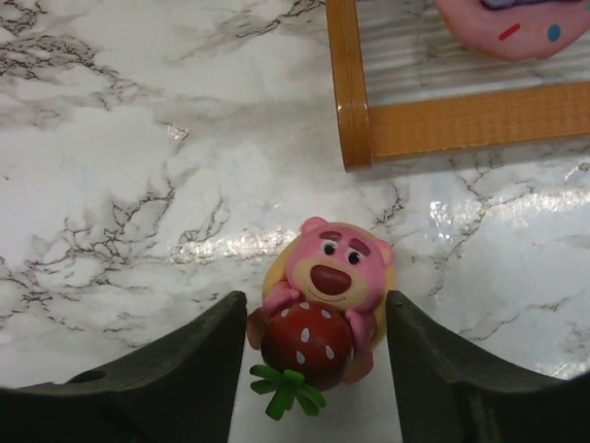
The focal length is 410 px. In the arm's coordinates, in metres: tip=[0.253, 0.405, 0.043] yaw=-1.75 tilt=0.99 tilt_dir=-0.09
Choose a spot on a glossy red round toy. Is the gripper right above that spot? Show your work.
Glossy red round toy: at (307, 339)
Spot straight below the gripper: (315, 302)
Gap right in the image: about 0.000 m
Gap up in the image: about -0.011 m
Image right, in the arm's axes = (cos(yaw), sin(yaw)) = (cos(-1.75), sin(-1.75)) = (-0.178, -0.984)
Image up, in the arm's axes = (-sin(yaw), cos(yaw)) = (0.984, -0.178)
Move = gap right * image right + gap up * image up = 0.000 * (-0.178, -0.984) + (-0.011) * (0.984, -0.178) = (-0.011, 0.002) m
New position = tip + move = (0.253, 0.405) + (-0.011, 0.002) = (0.242, 0.407) m
Length of the move = sqrt((-0.011)^2 + 0.002^2) = 0.011 m
Lined up (within 0.02 m)? 0.011 < 0.02, so yes
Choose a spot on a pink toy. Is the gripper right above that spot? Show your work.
Pink toy: at (518, 33)
Spot straight below the gripper: (315, 302)
Gap right in the image: about 0.072 m
Gap up in the image: about 0.091 m
Image right, in the arm's axes = (cos(yaw), sin(yaw)) = (cos(-1.75), sin(-1.75)) = (-0.178, -0.984)
Image up, in the arm's axes = (-sin(yaw), cos(yaw)) = (0.984, -0.178)
Move = gap right * image right + gap up * image up = 0.072 * (-0.178, -0.984) + 0.091 * (0.984, -0.178) = (0.077, -0.087) m
New position = tip + move = (0.253, 0.405) + (0.077, -0.087) = (0.330, 0.318) m
Length of the move = sqrt(0.077^2 + (-0.087)^2) = 0.116 m
Lined up (within 0.02 m)? 0.116 >= 0.02, so no
